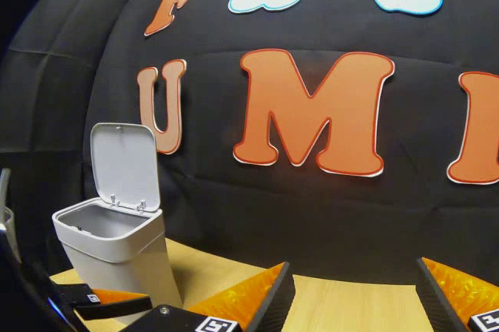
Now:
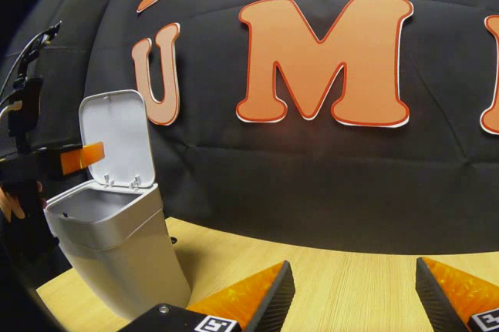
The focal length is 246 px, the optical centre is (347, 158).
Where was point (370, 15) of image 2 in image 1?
[355, 75]
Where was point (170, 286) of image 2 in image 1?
[167, 298]
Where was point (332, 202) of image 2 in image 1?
[313, 236]
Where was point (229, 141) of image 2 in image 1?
[224, 176]
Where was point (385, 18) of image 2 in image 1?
[368, 77]
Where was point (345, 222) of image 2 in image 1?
[323, 254]
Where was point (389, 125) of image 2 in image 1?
[366, 174]
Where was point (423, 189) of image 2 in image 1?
[394, 228]
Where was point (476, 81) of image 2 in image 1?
[446, 135]
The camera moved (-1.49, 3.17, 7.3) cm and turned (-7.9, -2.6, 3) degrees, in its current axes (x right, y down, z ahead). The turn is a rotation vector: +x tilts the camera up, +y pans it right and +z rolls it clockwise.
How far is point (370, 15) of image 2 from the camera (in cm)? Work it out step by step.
Match in image 1: (355, 75)
Lens distortion: too large to triangulate
Depth ≈ 38.2 cm
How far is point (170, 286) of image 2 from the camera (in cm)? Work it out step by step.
Match in image 1: (167, 298)
Lens distortion: too large to triangulate
Depth ≈ 29.5 cm
